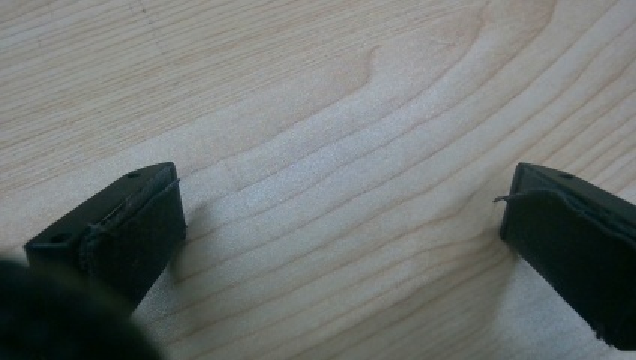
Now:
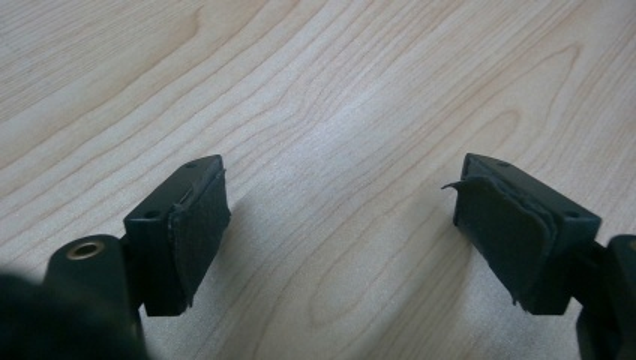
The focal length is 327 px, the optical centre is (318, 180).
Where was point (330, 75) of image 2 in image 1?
hidden
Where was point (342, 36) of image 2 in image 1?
[549, 135]
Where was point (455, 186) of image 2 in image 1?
on the gripper
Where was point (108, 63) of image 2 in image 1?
[261, 96]
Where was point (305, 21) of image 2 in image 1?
[503, 100]
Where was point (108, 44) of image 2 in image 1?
[264, 69]
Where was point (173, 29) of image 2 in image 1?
[340, 68]
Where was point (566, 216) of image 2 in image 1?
on the gripper
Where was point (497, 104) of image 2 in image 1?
out of view
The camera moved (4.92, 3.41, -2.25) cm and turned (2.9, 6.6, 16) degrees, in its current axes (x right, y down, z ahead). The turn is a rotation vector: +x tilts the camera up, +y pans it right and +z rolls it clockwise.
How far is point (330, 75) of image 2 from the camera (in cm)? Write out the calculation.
Match in image 1: hidden, so can't triangulate
Depth by eye ≈ 13.3 cm
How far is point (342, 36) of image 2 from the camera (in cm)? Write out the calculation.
Match in image 1: (549, 135)
Lens distortion: small
With the camera's turn undone = (549, 135) rotated by (-2.9, -6.6, -16) degrees = (478, 102)
Disparity in x = 478 - 342 = 136 px
Pixels from centre = 478 - 318 = 160 px
Depth = (focal length * move right - pixels from centre * move ahead) / disparity = (327 * 4.92 - 160 * (-2.25)) / 136 = (1608.84 - (-360)) / 136 = 1968.84 / 136 = 14.5 cm
